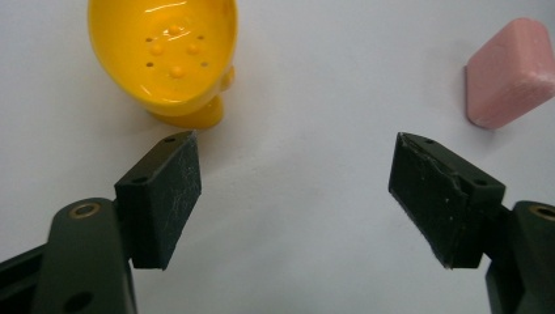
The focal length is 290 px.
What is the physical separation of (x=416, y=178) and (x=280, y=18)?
7.94 inches

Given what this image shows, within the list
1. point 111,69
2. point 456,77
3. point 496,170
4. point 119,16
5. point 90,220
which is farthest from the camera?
point 456,77

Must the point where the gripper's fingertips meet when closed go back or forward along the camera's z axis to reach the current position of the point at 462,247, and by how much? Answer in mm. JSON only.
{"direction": "back", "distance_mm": 32}

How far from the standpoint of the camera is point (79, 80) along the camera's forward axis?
0.180m

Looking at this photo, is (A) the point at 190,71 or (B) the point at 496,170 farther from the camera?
(B) the point at 496,170

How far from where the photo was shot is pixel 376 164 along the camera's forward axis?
0.195 meters

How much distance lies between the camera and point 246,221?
0.160 m

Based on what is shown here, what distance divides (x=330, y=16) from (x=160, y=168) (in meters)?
0.237

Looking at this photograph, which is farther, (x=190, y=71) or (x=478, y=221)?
(x=190, y=71)

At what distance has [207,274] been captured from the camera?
0.474ft

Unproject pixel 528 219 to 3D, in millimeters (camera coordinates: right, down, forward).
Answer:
(58, 14, 65)

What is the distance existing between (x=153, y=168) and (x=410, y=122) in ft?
0.648

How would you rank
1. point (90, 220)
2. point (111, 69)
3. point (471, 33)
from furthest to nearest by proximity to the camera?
1. point (471, 33)
2. point (111, 69)
3. point (90, 220)

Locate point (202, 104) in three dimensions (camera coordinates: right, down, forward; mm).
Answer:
(-36, -25, 134)

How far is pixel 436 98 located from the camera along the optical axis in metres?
0.237

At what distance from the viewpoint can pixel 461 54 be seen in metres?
0.271

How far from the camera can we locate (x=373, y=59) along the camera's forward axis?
24.3 centimetres

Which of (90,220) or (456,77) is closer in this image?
(90,220)

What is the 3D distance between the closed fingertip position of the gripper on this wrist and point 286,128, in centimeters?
8.7

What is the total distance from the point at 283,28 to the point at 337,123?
10.0 cm

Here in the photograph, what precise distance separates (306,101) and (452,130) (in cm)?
11.9

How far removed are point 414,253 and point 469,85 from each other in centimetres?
16.1

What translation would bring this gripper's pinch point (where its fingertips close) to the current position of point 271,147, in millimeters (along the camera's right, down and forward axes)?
(-9, -2, 77)

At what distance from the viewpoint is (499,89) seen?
202mm

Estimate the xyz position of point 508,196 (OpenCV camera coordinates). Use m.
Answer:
(0.167, 0.029, 0.203)

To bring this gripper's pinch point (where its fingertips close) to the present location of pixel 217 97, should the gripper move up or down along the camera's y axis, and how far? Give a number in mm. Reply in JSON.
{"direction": "up", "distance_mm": 33}

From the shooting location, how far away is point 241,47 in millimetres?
220
